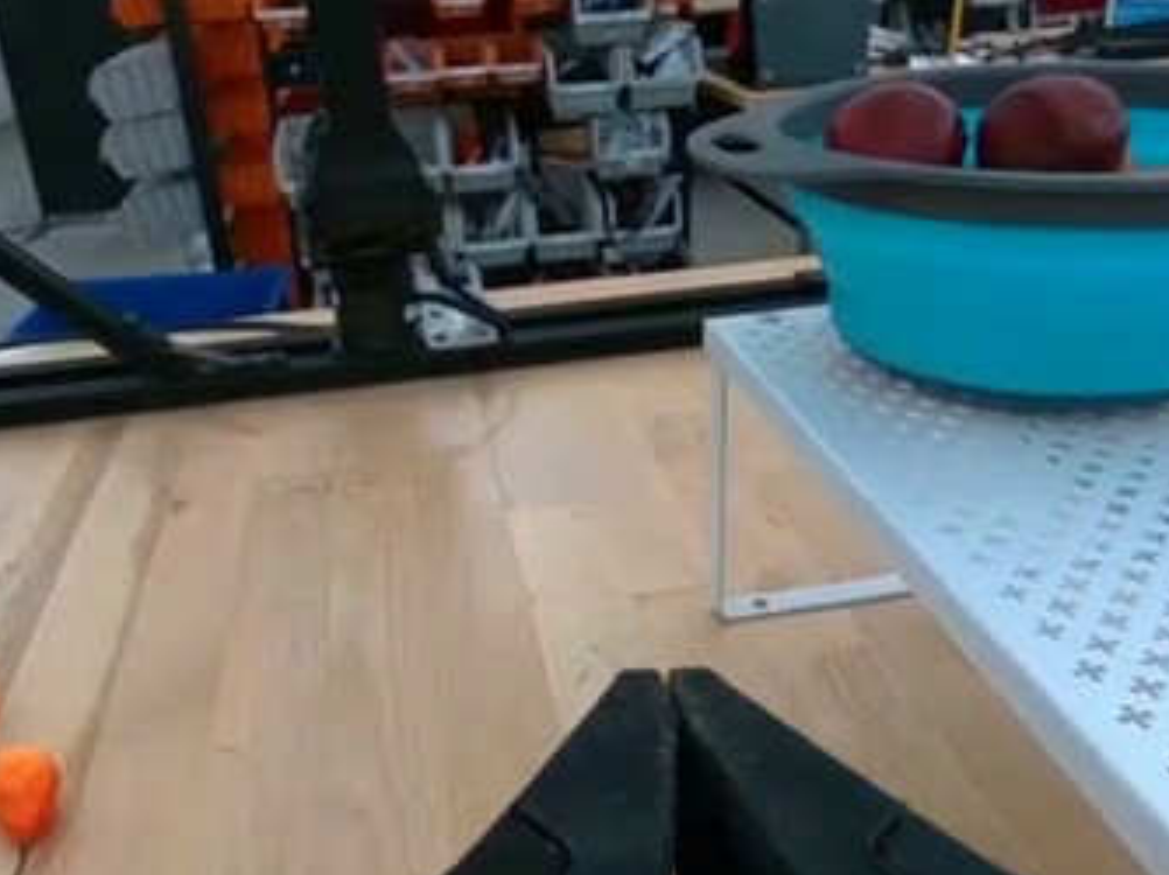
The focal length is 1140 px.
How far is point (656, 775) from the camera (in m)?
0.08
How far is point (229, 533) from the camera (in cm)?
61.6
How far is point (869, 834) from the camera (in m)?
0.07
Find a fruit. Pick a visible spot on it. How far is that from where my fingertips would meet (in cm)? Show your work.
Where the fingertips would meet: pixel (658, 717), depth ≈ 10.9 cm
Fruit: pixel (897, 124), depth ≈ 38.3 cm
Forward = object depth − fingertip depth = 38.3 − 10.9 = 27.4 cm
Right of the fingertips ≈ 10.8 cm
Down from the fingertips ≈ -15.4 cm
Straight-line distance = √(forward² + right² + down²) = √(27.4² + 10.8² + (-15.4)²) = 33.2 cm
